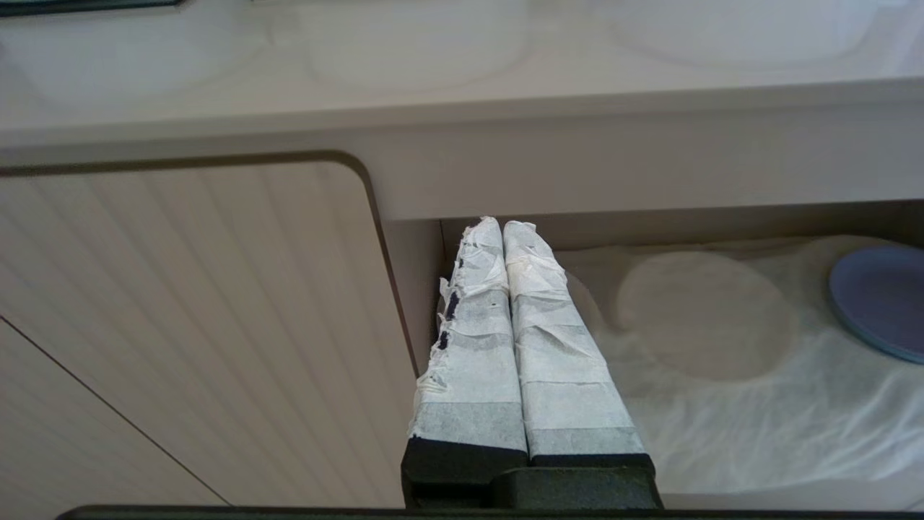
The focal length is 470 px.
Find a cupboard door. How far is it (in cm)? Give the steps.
Position in the image: (181, 326)
Opposite edges: (26, 334), (403, 334)
Apparent size = 403 - 26 = 377 px
Physical size ≈ 37.8 cm
Distance from the camera = focal length × physical size / apparent size = 470 × 37.8 / 377 = 47.1 cm
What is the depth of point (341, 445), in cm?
61.1
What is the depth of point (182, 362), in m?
0.486
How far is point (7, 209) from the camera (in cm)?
35.2
